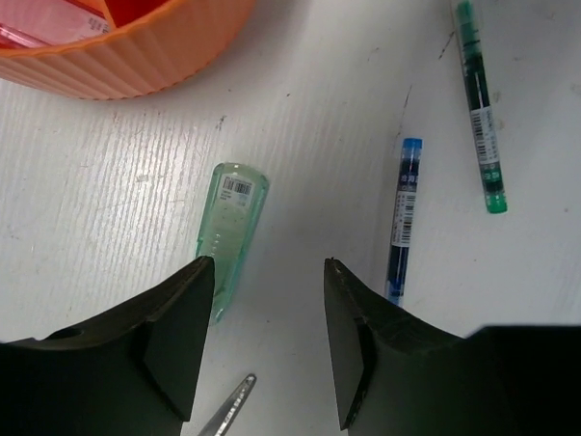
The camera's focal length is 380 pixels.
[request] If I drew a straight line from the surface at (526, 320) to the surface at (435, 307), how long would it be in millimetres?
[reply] 62 millimeters
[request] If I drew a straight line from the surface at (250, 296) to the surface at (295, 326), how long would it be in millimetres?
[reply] 30 millimeters
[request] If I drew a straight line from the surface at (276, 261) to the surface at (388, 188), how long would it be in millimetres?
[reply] 73 millimeters
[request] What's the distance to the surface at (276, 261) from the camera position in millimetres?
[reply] 203 millimeters
